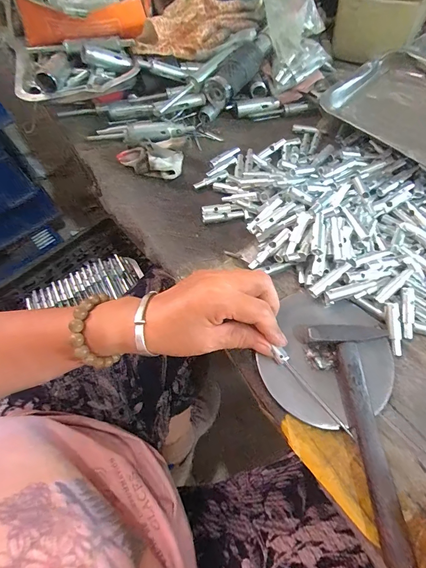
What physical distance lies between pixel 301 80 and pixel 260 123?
0.090 m

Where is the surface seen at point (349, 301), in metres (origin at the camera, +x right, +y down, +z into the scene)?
(0.144, 0.018, 0.322)

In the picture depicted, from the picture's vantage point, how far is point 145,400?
48.2 cm

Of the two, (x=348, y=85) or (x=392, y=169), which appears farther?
(x=348, y=85)

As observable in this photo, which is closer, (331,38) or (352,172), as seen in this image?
(352,172)

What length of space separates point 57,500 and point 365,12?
29.37 inches

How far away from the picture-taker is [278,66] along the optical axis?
0.458 metres

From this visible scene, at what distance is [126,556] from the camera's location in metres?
0.267

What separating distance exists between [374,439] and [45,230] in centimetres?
94.9

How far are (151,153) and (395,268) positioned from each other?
1.052ft

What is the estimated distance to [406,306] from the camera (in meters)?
0.308

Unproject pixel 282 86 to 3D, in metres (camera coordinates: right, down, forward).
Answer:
(0.110, -0.310, 0.463)

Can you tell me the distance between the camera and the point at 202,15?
45.7 centimetres

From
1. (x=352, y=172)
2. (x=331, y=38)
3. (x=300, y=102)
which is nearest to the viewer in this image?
(x=352, y=172)

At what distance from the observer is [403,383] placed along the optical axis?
0.956ft

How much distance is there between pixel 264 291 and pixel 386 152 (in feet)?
0.953

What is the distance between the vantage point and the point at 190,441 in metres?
0.693

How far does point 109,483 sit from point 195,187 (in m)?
0.348

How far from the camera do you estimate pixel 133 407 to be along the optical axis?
47.1 centimetres

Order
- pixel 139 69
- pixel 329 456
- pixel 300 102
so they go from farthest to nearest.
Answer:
pixel 300 102 → pixel 139 69 → pixel 329 456

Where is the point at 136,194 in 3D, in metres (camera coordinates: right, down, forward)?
(-0.100, -0.120, 0.413)

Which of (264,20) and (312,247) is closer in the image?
(312,247)

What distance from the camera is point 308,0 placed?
16.84 inches
